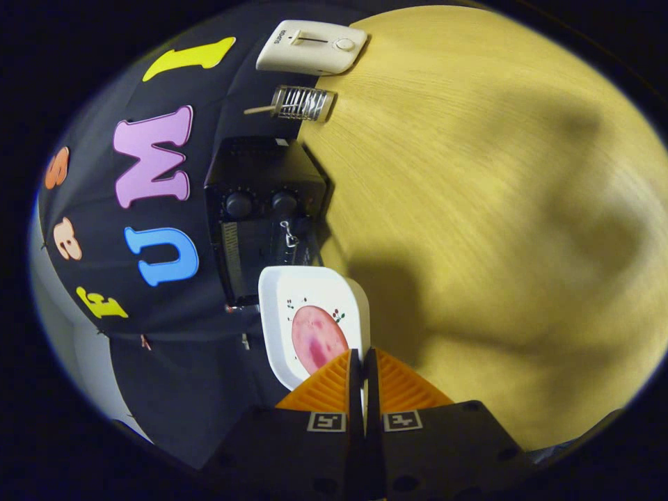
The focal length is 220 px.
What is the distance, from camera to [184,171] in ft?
1.753

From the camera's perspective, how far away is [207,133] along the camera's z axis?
1.608 ft

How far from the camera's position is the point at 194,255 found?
0.753 metres

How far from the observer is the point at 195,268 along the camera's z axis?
0.793 meters

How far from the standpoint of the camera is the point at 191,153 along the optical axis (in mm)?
507

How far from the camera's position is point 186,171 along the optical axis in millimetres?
539

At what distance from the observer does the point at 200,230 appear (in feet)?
2.304

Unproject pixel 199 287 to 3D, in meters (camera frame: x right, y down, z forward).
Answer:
(-0.610, 0.183, 0.856)

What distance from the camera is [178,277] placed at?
30.41 inches

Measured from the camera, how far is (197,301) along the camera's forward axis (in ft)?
2.929
